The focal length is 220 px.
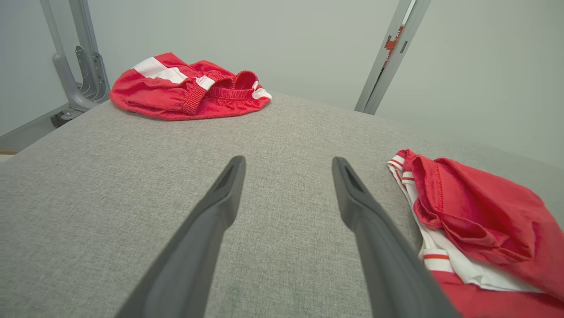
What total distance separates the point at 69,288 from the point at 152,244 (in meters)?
0.056

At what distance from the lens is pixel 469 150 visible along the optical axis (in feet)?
1.320

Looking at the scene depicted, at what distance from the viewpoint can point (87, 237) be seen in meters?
0.163

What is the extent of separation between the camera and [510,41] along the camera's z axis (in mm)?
581

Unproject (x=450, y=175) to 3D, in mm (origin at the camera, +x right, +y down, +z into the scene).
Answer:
(186, 26, 230)

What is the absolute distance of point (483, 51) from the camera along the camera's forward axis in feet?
1.989

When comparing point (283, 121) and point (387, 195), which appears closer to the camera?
point (387, 195)

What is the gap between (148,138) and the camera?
10.18 inches

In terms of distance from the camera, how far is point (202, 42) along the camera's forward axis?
70.8 centimetres

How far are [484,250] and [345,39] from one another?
0.633m

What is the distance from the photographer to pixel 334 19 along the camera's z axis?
0.620 metres

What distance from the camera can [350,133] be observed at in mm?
356

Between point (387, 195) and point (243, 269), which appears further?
point (387, 195)

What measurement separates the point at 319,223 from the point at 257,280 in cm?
7.6

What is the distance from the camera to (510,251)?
162 millimetres

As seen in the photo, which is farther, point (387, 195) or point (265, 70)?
point (265, 70)

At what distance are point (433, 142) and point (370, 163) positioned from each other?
19.0 cm

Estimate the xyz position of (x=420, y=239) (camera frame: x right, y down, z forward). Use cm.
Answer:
(14.0, 8.9, 21.3)

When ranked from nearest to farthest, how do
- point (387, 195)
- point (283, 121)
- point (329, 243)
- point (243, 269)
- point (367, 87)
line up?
point (243, 269), point (329, 243), point (387, 195), point (283, 121), point (367, 87)

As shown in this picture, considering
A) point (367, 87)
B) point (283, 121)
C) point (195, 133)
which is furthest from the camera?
point (367, 87)

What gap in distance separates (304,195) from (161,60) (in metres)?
0.354

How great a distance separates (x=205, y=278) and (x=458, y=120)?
3.078ft

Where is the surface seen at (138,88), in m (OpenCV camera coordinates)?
(-0.221, -0.097, 0.328)
